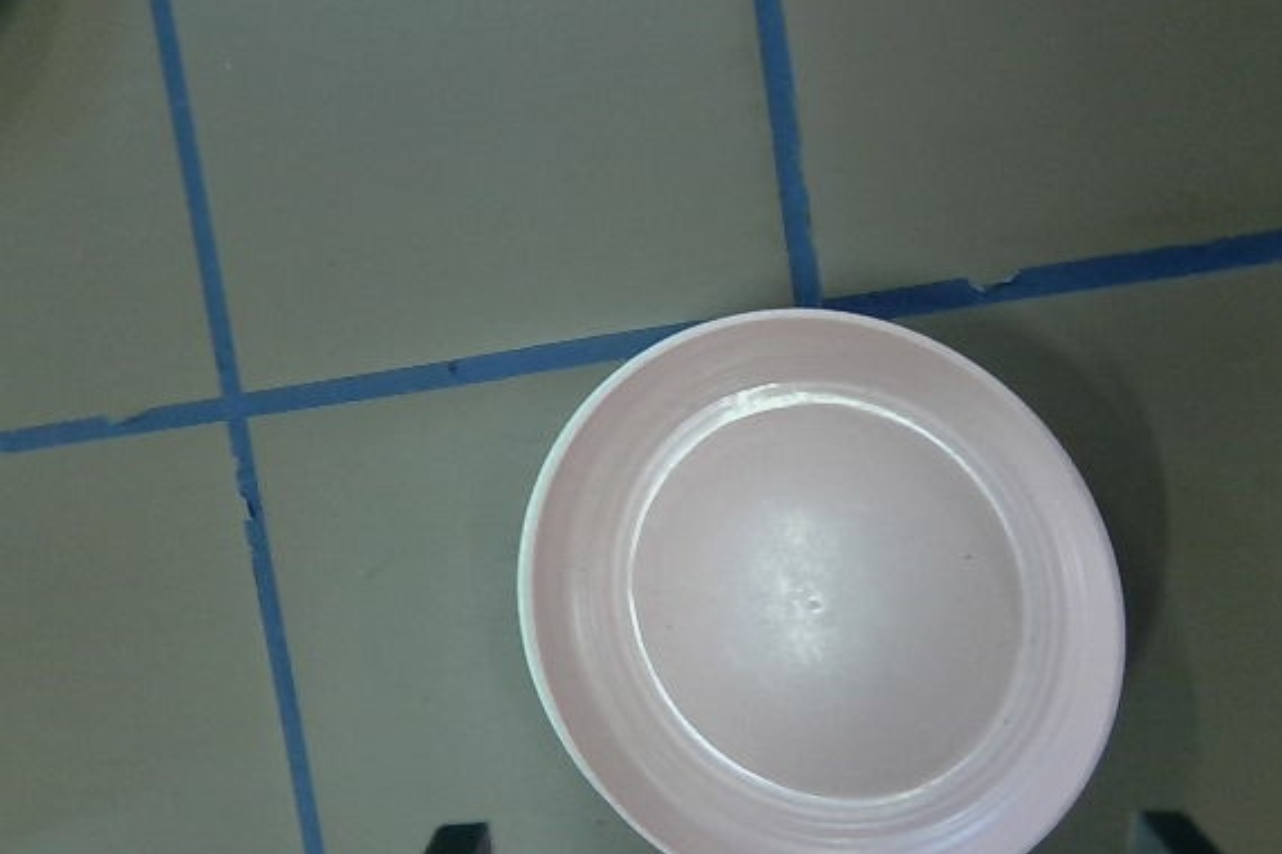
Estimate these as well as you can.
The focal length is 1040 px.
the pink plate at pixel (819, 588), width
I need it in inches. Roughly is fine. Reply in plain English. About 8 inches.
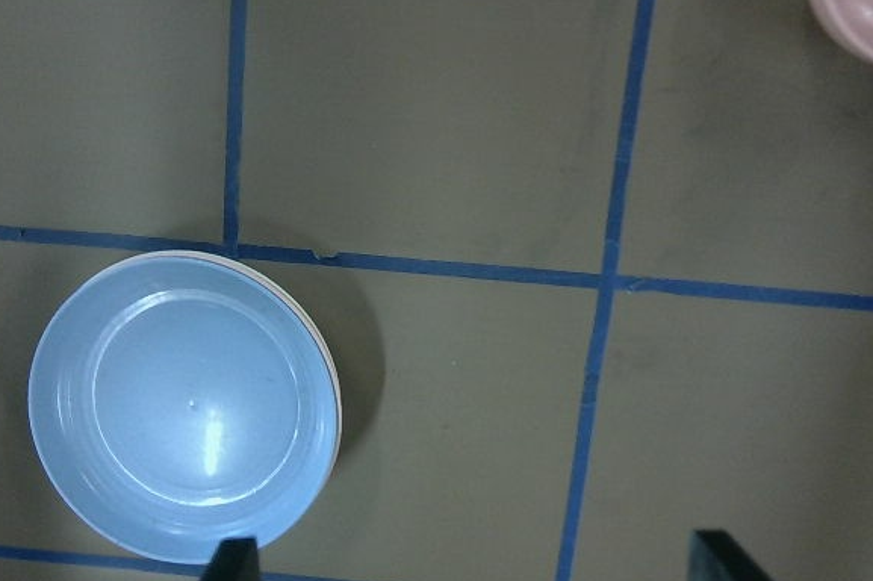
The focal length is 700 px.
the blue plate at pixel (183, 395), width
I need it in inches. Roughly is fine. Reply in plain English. About 8 inches.
